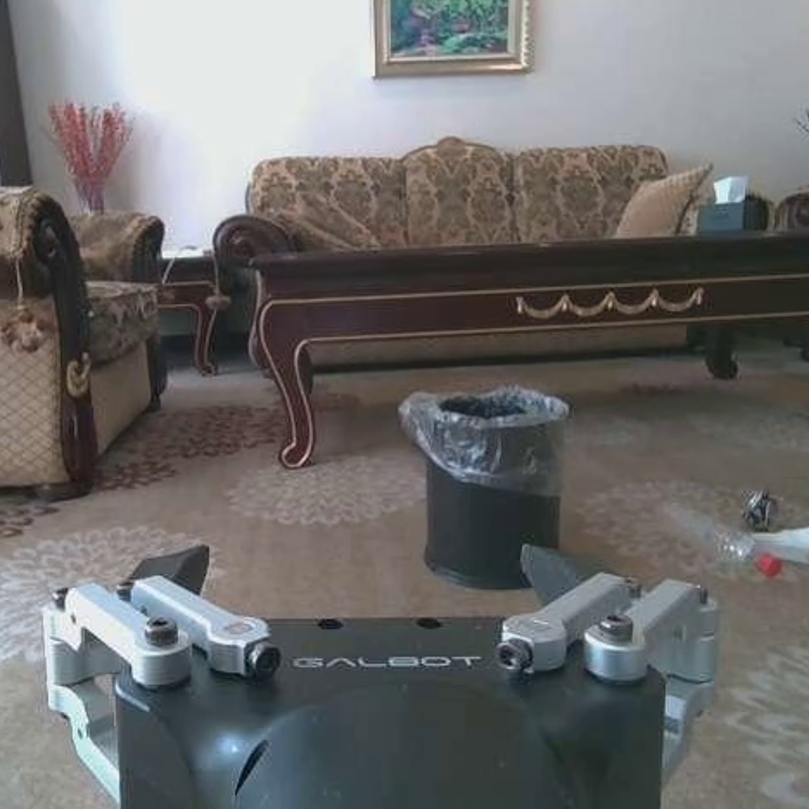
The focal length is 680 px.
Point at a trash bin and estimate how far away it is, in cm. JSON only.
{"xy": [490, 484], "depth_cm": 99.5}
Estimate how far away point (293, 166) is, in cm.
327.3
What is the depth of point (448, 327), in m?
1.590
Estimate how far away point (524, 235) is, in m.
3.314
